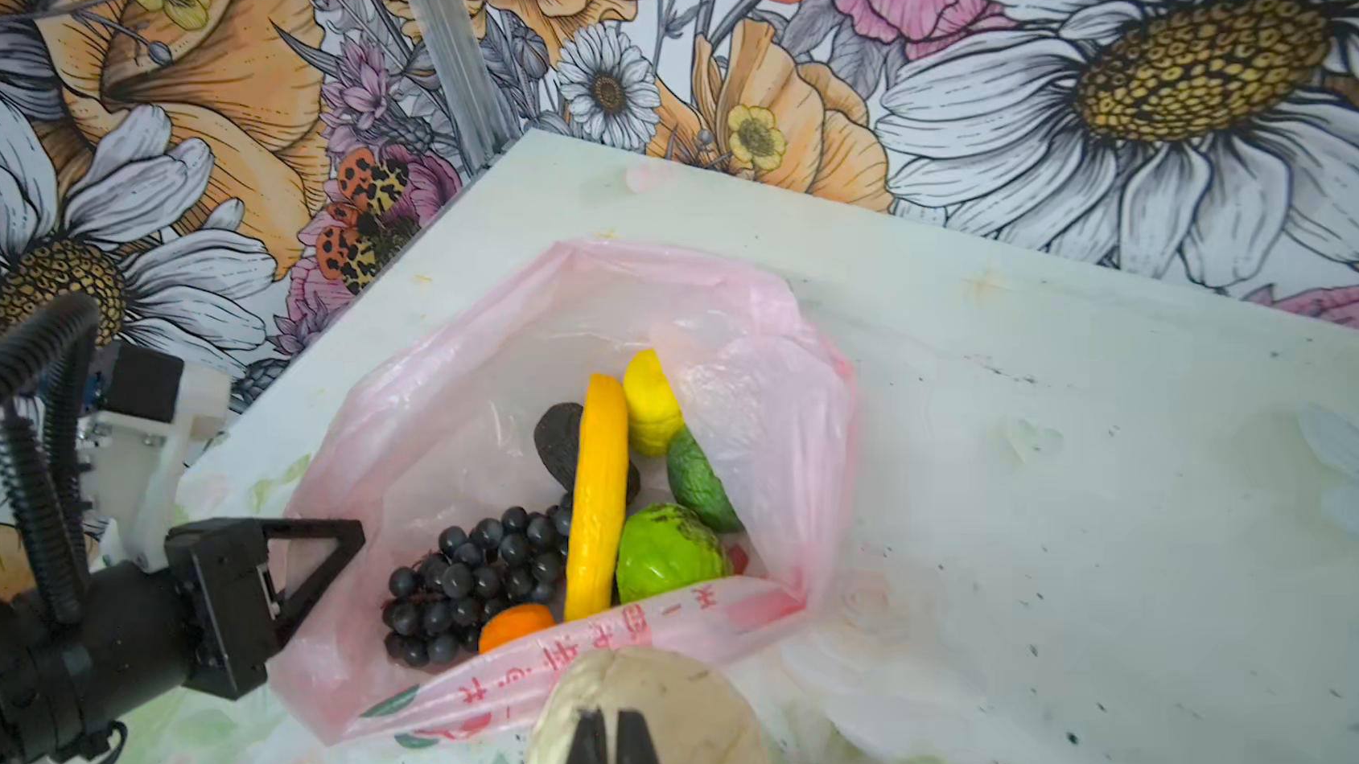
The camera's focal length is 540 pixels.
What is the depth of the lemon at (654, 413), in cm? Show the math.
Physical size ≈ 7.0 cm
Endpoints: (647, 350), (659, 455)
Size in the image = sqrt((659 - 647)^2 + (455 - 350)^2) = 106 px
Distance from the camera = focal length * physical size / size in the image = 540 * 7.0 / 106 = 35.7 cm
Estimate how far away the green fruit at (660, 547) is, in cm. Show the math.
Physical size ≈ 5.6 cm
Endpoints: (618, 559), (713, 533)
Size in the image = sqrt((713 - 618)^2 + (559 - 533)^2) = 98 px
Distance from the camera = focal length * physical size / size in the image = 540 * 5.6 / 98 = 30.9 cm
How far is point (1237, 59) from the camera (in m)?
0.313
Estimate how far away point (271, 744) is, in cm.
35.6
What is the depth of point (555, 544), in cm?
35.2
